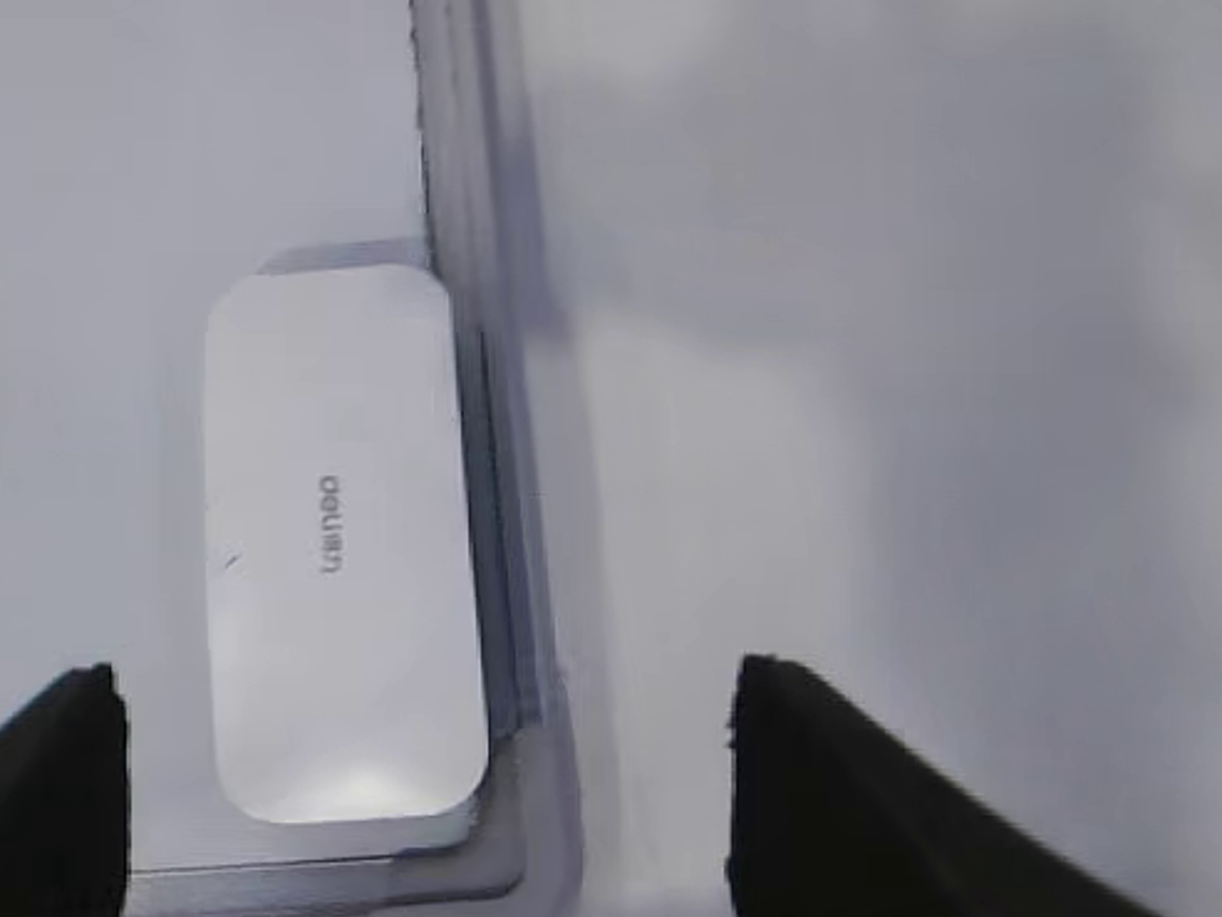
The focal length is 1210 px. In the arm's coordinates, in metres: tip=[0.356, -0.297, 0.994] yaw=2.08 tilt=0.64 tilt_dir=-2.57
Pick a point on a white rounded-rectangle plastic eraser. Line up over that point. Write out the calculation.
White rounded-rectangle plastic eraser: at (343, 544)
Going straight down, the gripper lands at: (443, 742)
Gap right in the image ≈ -0.022 m
Gap up in the image ≈ 0.044 m
Image right, in the arm's axes = (cos(yaw), sin(yaw)) = (cos(2.08), sin(2.08)) = (-0.487, 0.873)
Image up, in the arm's axes = (-sin(yaw), cos(yaw)) = (-0.873, -0.487)
Move = gap right × image right + gap up × image up = -0.022 × (-0.487, 0.873) + 0.044 × (-0.873, -0.487) = (-0.028, -0.041) m
New position = tip + move = (0.356, -0.297) + (-0.028, -0.041) = (0.328, -0.338) m
Distance to move = √((-0.028)² + (-0.041)²) = 0.050 m
Lined up to begin with (within 0.02 m)? 0.050 ≥ 0.02, so no
